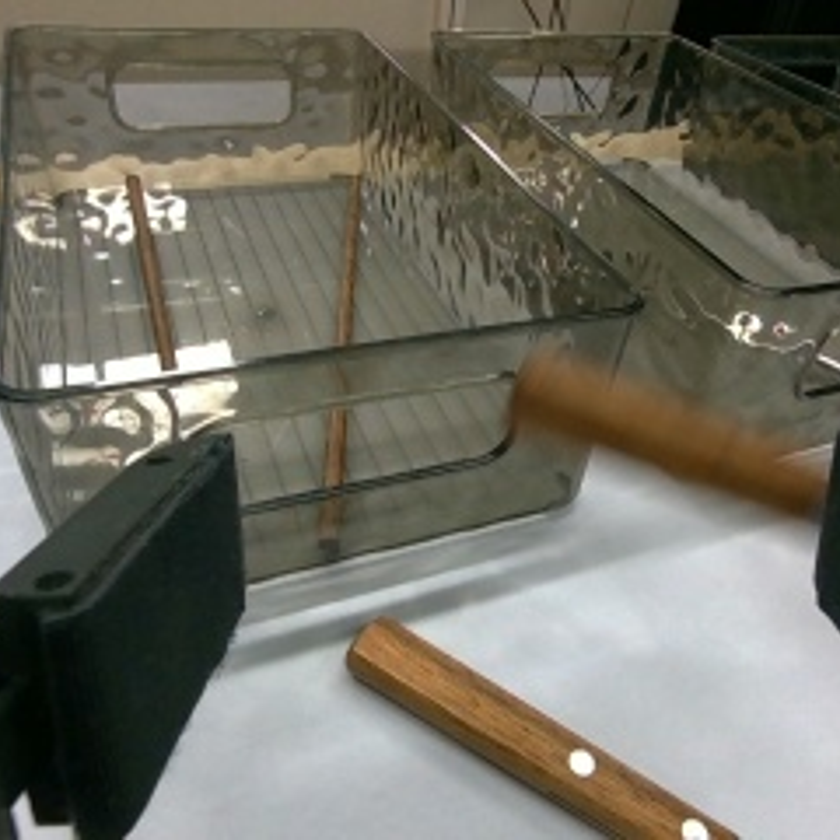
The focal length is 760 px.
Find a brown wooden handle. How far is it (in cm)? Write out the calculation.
Location: (442, 691)
Edges: (518, 779), (553, 722)
Apparent size = sqrt((553 - 518)^2 + (779 - 722)^2) = 67 px
Actual size: about 1.5 cm
Depth = focal length * actual size / apparent size = 760 * 1.5 / 67 = 17.0 cm
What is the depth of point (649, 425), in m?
0.152
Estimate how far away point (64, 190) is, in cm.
36.3
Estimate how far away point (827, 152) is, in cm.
36.4
